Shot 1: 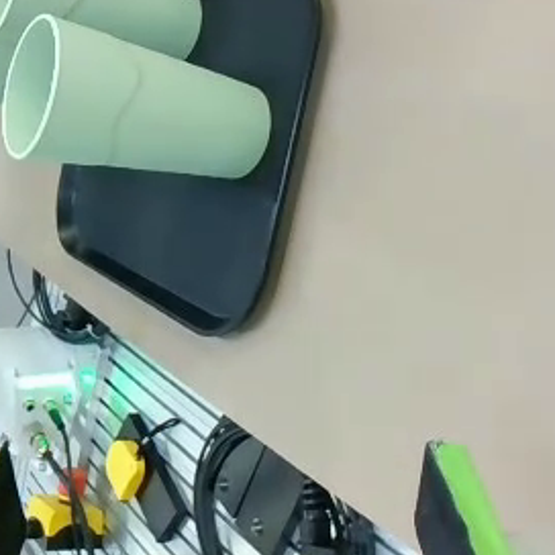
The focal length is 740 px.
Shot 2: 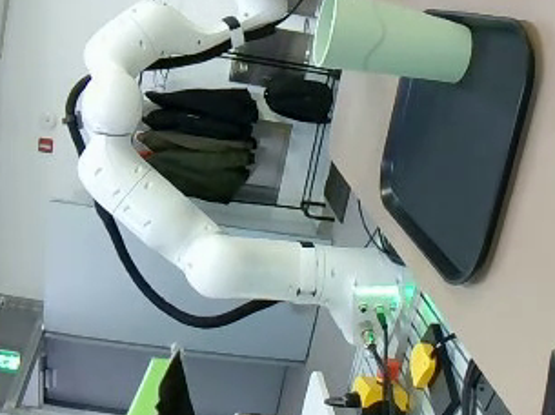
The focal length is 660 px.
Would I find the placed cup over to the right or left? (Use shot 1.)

left

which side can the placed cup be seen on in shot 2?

right

